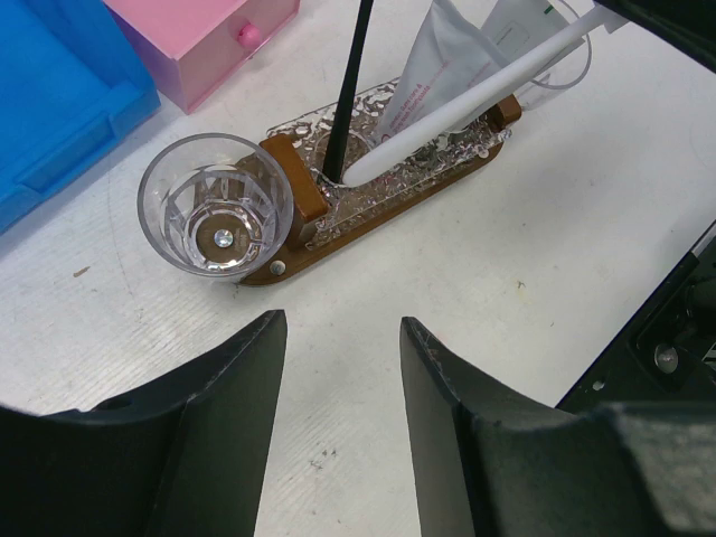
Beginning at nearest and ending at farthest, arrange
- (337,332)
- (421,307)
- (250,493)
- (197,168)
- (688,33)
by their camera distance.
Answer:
(250,493) < (688,33) < (197,168) < (337,332) < (421,307)

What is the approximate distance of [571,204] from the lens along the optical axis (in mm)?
453

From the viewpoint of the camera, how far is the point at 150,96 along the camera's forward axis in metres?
0.316

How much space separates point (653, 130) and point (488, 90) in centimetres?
42.9

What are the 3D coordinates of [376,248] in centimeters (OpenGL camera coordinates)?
(1.8, 2.2, -38.9)

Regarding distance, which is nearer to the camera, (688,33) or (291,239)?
(688,33)

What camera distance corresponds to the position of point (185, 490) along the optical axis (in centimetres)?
6.8

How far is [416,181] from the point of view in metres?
0.304

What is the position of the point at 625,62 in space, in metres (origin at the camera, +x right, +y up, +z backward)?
(0.317, 0.248, -0.510)

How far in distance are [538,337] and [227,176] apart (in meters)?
0.314

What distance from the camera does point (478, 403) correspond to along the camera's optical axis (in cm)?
7.6

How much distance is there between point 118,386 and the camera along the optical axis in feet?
1.045

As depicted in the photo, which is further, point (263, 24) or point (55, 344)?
point (263, 24)

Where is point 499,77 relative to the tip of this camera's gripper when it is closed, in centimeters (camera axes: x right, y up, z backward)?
(6.9, 10.4, -4.5)

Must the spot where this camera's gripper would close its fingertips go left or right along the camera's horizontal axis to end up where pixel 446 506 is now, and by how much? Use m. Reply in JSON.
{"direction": "right", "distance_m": 0.020}

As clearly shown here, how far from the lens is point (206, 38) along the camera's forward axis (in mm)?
308

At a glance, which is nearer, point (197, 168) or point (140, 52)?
point (197, 168)

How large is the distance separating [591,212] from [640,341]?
0.461ft

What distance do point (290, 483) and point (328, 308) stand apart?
0.458 feet

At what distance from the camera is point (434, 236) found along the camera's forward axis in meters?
0.406

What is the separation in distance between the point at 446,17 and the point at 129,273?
0.278 meters

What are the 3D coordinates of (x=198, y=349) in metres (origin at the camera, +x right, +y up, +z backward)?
(-0.121, -0.058, -0.337)

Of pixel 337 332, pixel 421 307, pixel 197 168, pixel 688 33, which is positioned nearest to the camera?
pixel 688 33

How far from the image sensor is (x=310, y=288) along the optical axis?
0.368 metres

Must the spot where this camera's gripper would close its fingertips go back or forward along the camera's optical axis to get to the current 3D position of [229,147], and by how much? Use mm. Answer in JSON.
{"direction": "forward", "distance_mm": 109}

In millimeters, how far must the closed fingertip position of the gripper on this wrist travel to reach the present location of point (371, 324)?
229
